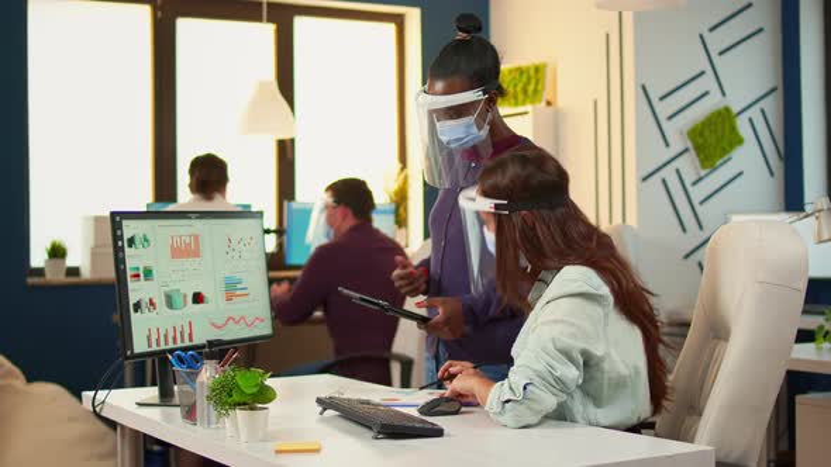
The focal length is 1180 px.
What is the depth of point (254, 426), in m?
2.13
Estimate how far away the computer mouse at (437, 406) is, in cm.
240.8
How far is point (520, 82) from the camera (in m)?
7.17
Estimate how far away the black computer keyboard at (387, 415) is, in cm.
217.0
